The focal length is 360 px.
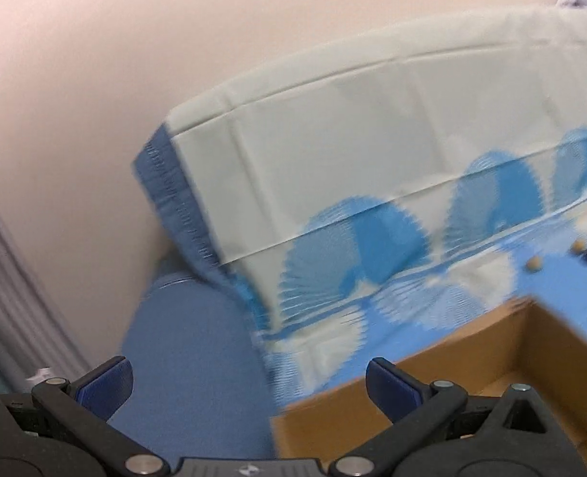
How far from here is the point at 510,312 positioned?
0.30 m

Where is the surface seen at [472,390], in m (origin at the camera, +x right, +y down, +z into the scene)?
(0.201, 0.159, 0.331)

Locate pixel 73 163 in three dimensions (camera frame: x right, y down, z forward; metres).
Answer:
(-0.457, -0.172, 0.645)

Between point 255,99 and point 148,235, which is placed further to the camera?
point 148,235

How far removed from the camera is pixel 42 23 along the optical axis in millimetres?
528

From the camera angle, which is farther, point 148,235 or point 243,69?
point 148,235

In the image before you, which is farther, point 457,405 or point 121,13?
point 121,13

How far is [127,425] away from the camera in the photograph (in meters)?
0.27

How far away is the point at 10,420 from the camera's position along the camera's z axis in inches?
2.19

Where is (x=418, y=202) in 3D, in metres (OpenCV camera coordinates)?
(0.207, -0.062, 0.566)

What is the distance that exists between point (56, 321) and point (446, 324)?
0.84m

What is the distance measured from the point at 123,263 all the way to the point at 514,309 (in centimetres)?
73.9

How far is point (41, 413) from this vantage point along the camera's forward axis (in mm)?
68

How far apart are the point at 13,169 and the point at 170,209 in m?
0.46

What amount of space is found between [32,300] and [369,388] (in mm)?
817

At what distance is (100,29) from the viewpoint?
0.56 meters

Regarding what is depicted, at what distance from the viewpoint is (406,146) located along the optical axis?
55.4 centimetres

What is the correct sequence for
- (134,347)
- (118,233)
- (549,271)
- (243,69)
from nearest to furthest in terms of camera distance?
(134,347)
(549,271)
(243,69)
(118,233)

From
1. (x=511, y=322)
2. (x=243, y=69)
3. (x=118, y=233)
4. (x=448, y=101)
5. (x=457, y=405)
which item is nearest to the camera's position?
(x=457, y=405)

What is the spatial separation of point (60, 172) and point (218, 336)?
1.761 feet

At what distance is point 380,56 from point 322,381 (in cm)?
51.8

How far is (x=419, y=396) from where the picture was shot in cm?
9.7

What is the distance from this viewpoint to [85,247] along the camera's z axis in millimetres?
707
